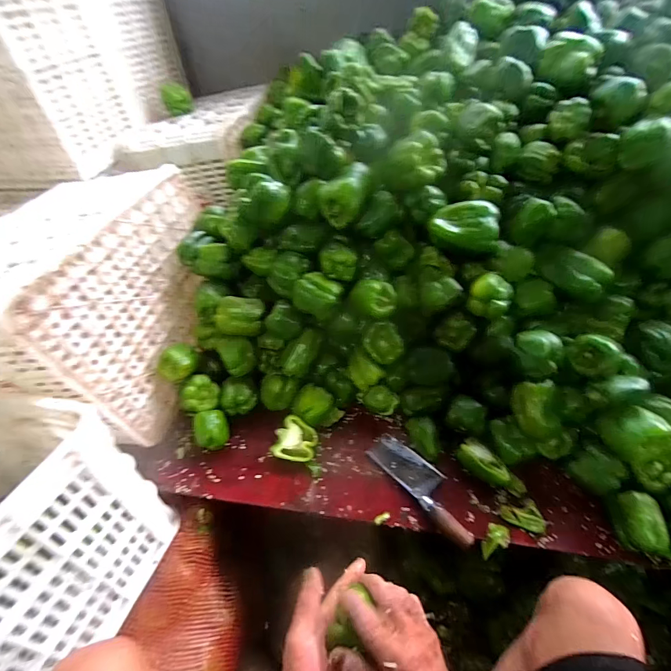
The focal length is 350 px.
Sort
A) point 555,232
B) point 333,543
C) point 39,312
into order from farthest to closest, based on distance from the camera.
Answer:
point 333,543 → point 555,232 → point 39,312

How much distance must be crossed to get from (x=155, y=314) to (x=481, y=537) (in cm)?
68.4

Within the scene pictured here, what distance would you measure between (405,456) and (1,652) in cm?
54.4

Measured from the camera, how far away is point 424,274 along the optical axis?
0.648 meters

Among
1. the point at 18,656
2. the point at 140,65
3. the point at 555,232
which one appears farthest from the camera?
the point at 140,65

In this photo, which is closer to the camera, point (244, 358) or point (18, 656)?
point (18, 656)

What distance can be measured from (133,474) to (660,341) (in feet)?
2.796

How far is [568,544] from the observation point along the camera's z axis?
1.661 feet

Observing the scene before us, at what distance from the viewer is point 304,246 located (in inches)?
26.48

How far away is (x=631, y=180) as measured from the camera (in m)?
0.621

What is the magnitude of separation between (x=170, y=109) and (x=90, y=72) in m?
0.221

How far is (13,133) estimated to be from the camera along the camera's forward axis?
84.6 cm

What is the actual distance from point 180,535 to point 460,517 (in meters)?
0.472

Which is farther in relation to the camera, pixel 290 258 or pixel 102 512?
pixel 290 258

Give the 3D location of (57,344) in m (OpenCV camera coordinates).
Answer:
(-0.373, 0.015, 0.489)

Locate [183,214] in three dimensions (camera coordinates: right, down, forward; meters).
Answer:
(-0.325, -0.258, 0.789)

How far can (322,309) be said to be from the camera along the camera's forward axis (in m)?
0.637

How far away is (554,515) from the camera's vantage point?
1.779 feet

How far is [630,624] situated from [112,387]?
0.767 m

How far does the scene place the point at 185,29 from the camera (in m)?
1.097

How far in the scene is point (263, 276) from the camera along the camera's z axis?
2.203 ft

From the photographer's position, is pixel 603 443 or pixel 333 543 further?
pixel 333 543

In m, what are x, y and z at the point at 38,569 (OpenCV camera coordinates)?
(-0.327, 0.260, 0.389)
